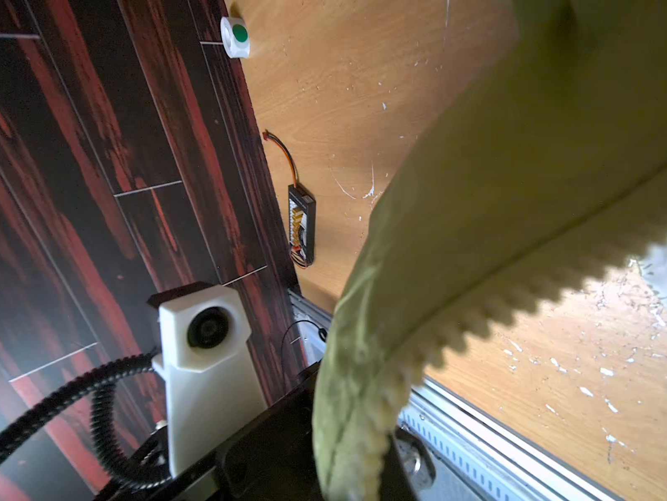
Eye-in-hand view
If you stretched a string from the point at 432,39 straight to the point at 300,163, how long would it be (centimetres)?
29.8 cm
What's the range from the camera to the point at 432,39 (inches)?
9.3 in
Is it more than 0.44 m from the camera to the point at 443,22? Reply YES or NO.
NO
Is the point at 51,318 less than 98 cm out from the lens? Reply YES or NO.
YES
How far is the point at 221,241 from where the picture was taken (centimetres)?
66.1 cm
